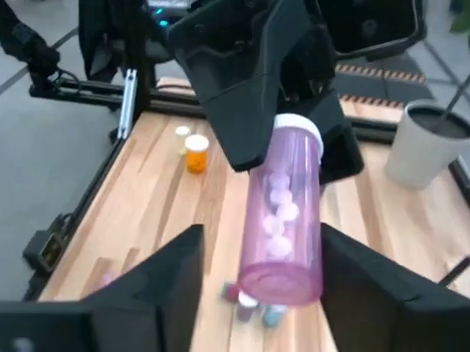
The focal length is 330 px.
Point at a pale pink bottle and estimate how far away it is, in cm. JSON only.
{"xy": [279, 272], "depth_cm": 8.7}
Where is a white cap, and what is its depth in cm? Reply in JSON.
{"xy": [288, 119], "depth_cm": 12.2}
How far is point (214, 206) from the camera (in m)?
0.604
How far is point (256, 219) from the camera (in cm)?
9.9
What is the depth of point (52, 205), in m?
1.596
